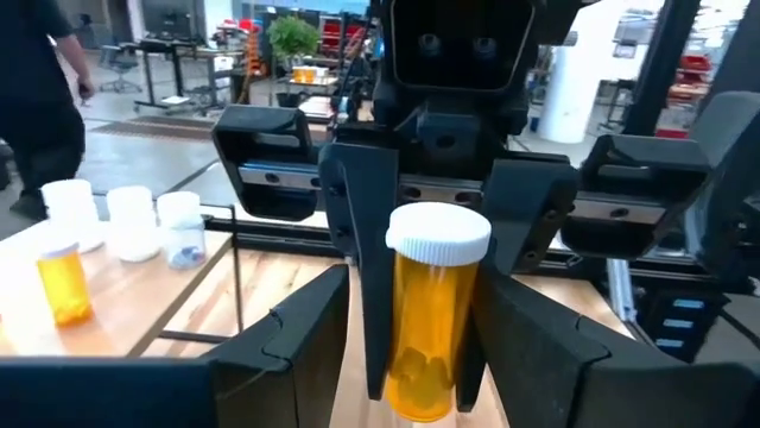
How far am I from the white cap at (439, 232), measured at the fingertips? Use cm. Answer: roughly 2.0 centimetres
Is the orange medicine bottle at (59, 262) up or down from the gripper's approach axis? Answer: down
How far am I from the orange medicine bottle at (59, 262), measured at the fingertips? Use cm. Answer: roughly 26.0 centimetres
